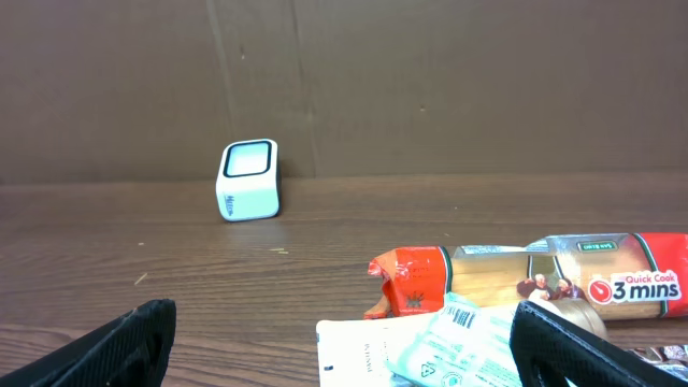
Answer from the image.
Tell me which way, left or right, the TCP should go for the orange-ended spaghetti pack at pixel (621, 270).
Right, as far as I can tell.
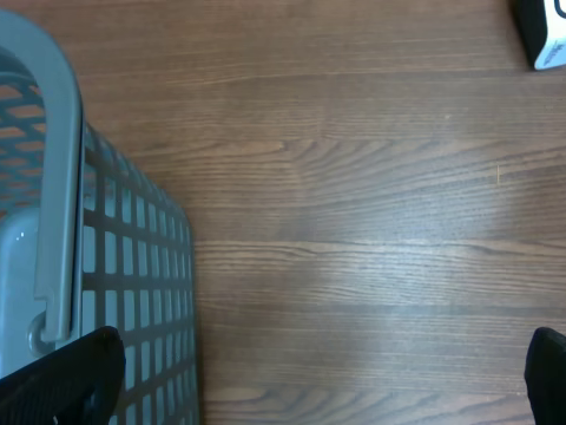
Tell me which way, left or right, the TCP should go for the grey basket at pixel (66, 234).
Left, as far as I can tell.
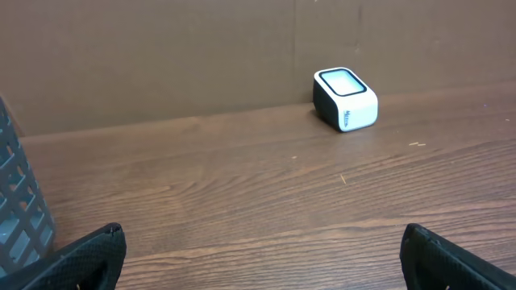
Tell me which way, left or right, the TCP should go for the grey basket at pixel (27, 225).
Left, as far as I can tell.
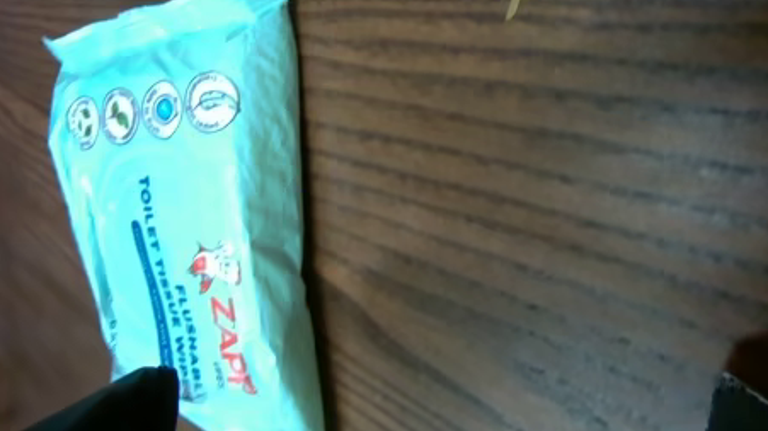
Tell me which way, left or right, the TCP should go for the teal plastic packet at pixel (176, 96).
Left, as far as I can tell.
